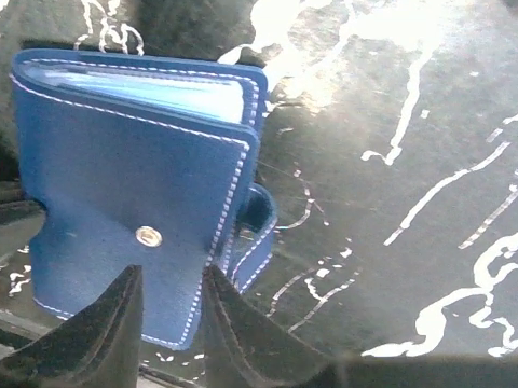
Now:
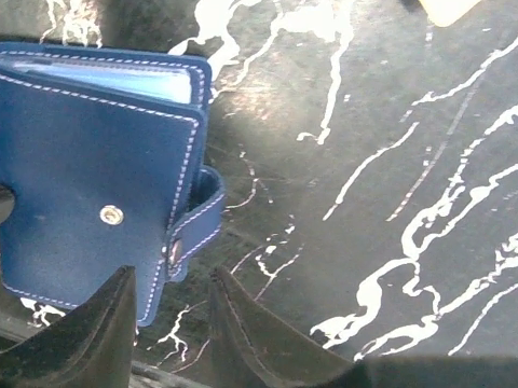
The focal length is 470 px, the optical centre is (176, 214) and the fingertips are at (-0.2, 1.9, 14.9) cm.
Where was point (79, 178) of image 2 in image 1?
[115, 197]
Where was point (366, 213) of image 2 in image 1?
[435, 240]
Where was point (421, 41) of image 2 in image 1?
out of view
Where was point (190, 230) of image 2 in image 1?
[235, 253]
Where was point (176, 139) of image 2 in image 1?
[223, 162]
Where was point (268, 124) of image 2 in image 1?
[329, 141]
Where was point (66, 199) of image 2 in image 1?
[100, 218]
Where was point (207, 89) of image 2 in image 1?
[261, 103]
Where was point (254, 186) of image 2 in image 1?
[308, 208]
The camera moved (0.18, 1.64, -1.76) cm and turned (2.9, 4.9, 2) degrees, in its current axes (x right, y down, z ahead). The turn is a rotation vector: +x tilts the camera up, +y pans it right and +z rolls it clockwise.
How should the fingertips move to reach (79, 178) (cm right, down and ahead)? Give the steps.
Match in image 1: (115, 197)
Lens distortion: small
Without the rotation = (115, 197) rotated by (-2.9, -4.9, -2) degrees = (73, 224)
Parallax in y = 224 - 178 = 46 px
Pixels from centre = 224 - 214 = 10 px
Depth = (focal length * move down - pixels from centre * move ahead) / parallax = (470 * 1.64 - 10 * (-1.76)) / 46 = (770.8 - (-17.6)) / 46 = 788.4 / 46 = 17.1 cm
Right of the camera = (x - centre x) * depth / focal length = (79 - 176) * 17.1 / 470 = -3.5 cm
Down from the camera = (y - centre y) * depth / focal length = (178 - 214) * 17.1 / 470 = -1.3 cm
From the fingertips = (right, down, depth) - fingertips = (-3.5, -1.3, 17.1) - (-0.2, 1.9, 14.9) = (-3.3, -3.2, 2.2) cm
Between the fingers? no
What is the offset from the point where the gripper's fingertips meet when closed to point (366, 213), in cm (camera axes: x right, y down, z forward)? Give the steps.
Match in image 1: (435, 240)
Lens distortion: small
Without the rotation = (435, 240) rotated by (-2.9, -4.9, -2) degrees = (387, 254)
Parallax in y = 254 - 213 = 41 px
Pixels from centre = 254 - 214 = 40 px
Depth = (focal length * move down - pixels from centre * move ahead) / parallax = (470 * 1.64 - 40 * (-1.76)) / 41 = (770.8 - (-70.4)) / 41 = 841.2 / 41 = 20.5 cm
Right of the camera = (x - centre x) * depth / focal length = (366 - 176) * 20.5 / 470 = 8.3 cm
Down from the camera = (y - centre y) * depth / focal length = (213 - 214) * 20.5 / 470 = 0.0 cm
From the fingertips = (right, down, depth) - fingertips = (8.3, 0.0, 20.5) - (-0.2, 1.9, 14.9) = (8.5, -1.9, 5.6) cm
Between the fingers? no
